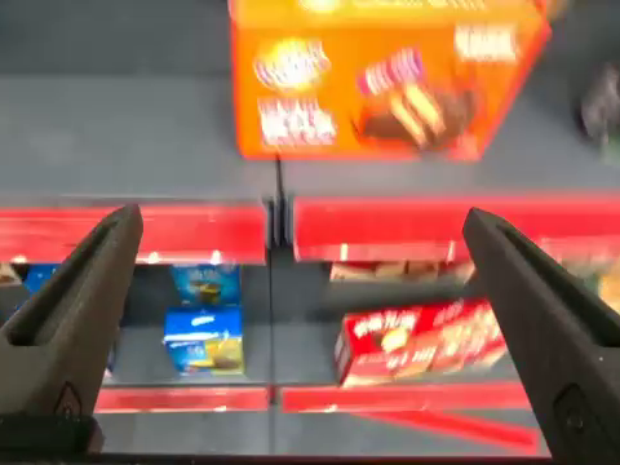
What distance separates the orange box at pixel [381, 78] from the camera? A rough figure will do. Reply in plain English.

The distance between the lens and the orange box at pixel [381, 78] is 28 centimeters.

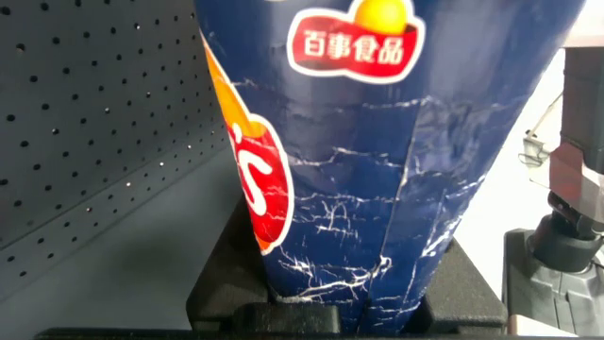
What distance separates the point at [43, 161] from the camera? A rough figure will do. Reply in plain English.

The distance between the lens and the point at [43, 161] is 28 centimeters.

